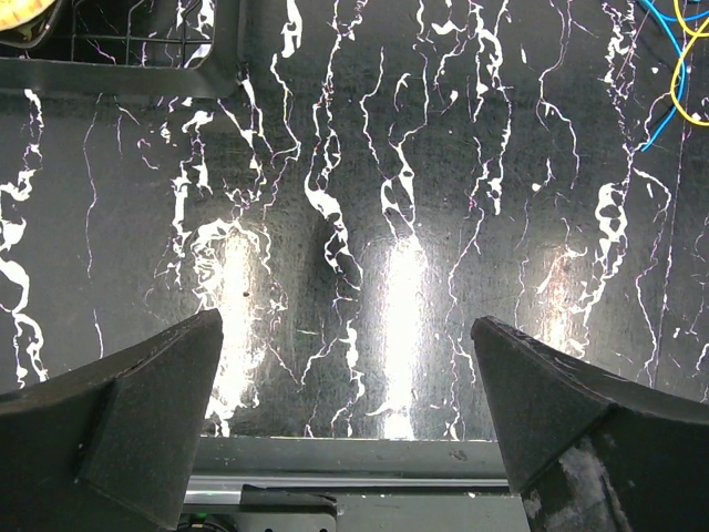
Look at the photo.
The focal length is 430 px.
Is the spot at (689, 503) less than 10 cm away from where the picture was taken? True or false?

true

